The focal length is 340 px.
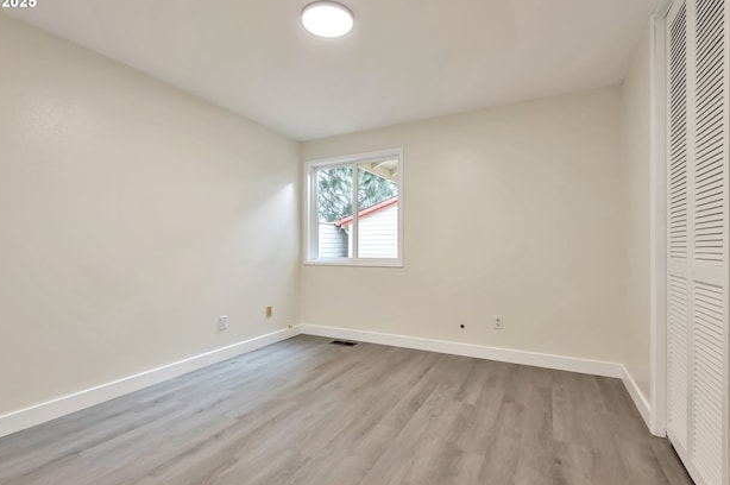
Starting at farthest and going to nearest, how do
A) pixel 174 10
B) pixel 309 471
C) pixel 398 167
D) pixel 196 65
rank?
pixel 398 167
pixel 196 65
pixel 174 10
pixel 309 471

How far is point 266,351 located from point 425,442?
220cm

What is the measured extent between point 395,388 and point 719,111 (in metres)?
2.39

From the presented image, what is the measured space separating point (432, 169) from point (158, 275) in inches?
108

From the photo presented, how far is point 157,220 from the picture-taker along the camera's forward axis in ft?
9.08

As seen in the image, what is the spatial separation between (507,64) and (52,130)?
10.3ft

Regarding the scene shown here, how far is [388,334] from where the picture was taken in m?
3.83

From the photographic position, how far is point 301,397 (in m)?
2.49

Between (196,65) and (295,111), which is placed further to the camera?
(295,111)

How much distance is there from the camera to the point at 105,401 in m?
2.40

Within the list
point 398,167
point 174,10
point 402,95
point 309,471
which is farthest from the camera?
point 398,167

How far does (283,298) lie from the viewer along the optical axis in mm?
4128

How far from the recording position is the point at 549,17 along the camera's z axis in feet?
6.77

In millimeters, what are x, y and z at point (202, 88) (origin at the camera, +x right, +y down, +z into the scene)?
(-1406, -1331, 2966)

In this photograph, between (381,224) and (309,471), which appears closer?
(309,471)

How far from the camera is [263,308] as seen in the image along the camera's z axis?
382 centimetres

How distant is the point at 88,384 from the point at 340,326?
95.2 inches

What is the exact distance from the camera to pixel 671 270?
1850 millimetres

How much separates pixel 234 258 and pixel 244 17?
2.15 metres

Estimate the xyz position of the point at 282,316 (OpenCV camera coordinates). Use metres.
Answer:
(-1.00, 0.90, 4.11)

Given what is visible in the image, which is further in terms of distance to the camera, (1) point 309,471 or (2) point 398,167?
(2) point 398,167

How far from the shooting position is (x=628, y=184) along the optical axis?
267 cm

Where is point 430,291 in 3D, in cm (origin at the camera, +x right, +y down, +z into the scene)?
(70, 52, 363)
